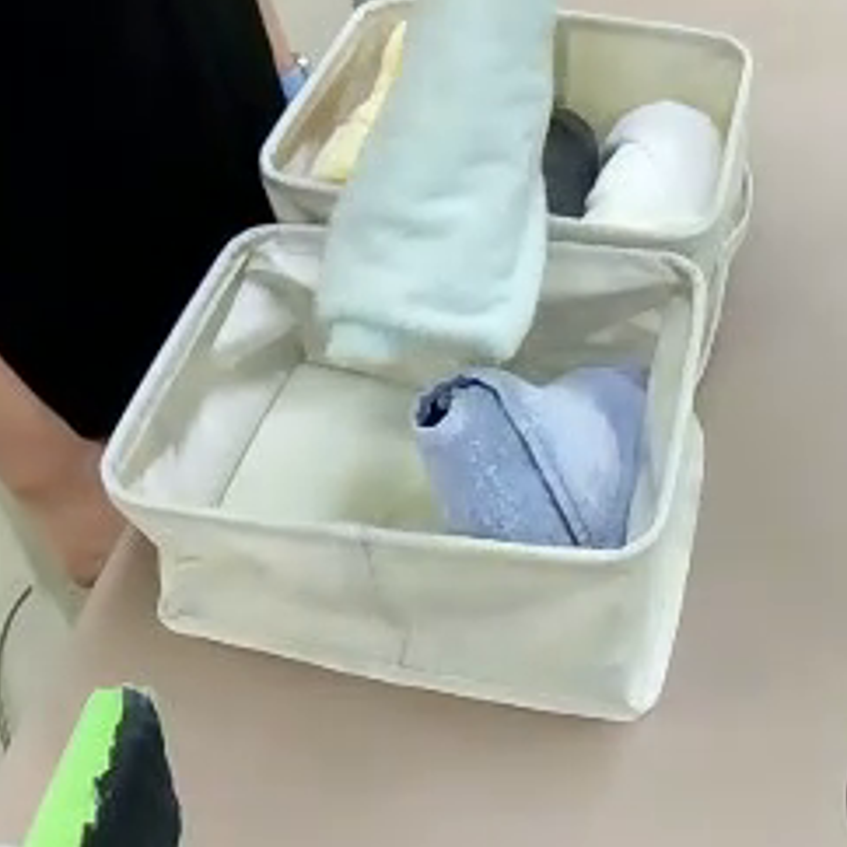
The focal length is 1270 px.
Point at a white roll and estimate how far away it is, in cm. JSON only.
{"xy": [656, 162], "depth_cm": 79.5}
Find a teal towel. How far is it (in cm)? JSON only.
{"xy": [446, 113], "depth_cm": 50.1}
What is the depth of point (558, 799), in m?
0.61
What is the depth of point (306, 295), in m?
0.75
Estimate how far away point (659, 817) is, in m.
0.60
